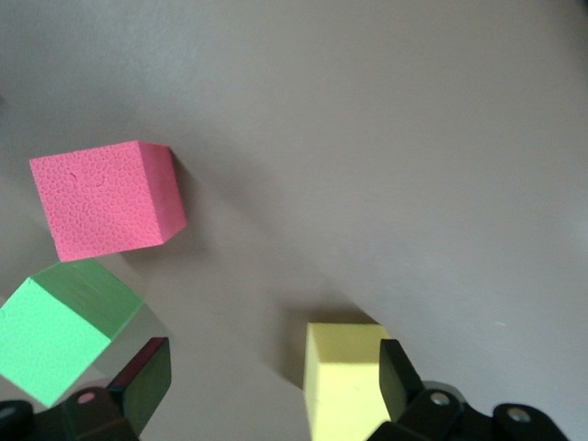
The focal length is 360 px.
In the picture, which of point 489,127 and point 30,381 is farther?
point 489,127

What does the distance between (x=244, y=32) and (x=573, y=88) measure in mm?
252

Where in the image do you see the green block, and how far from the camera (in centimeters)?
(65, 331), 20.9 centimeters

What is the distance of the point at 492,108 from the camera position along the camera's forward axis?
269 millimetres

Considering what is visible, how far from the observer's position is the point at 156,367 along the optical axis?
137 mm

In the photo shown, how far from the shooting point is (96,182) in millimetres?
197

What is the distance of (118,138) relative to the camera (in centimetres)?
25.2

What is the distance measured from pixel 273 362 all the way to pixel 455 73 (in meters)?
0.265

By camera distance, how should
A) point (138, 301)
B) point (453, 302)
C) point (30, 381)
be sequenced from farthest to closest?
point (453, 302)
point (138, 301)
point (30, 381)

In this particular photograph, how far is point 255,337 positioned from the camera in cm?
28.6

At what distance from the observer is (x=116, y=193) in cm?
19.9

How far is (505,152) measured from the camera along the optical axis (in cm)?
27.6

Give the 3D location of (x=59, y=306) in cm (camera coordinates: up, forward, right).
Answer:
(-4.8, 20.7, -13.9)

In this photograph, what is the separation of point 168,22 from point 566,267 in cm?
36.4

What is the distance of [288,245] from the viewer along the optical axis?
0.275 metres

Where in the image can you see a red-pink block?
(106, 197)

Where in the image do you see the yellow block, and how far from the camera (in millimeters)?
(345, 382), 231 millimeters

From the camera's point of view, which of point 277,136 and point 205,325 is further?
point 205,325

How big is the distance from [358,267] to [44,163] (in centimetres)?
21.8

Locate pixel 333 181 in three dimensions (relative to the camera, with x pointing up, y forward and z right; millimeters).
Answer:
(32, 269, 27)
